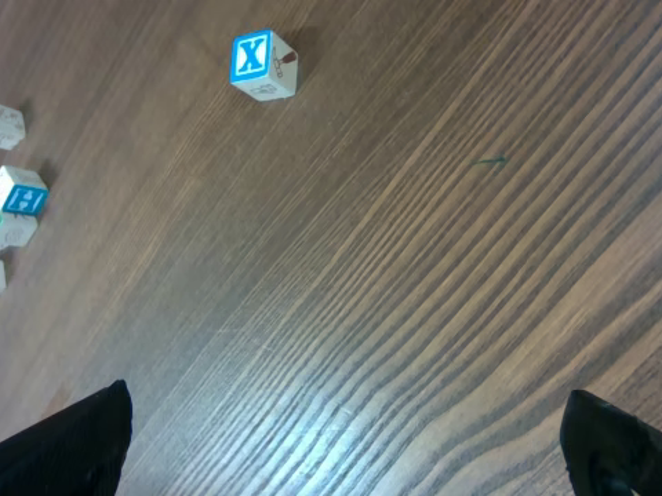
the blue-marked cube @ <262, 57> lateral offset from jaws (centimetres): left 5
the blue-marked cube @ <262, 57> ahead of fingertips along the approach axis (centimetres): 22
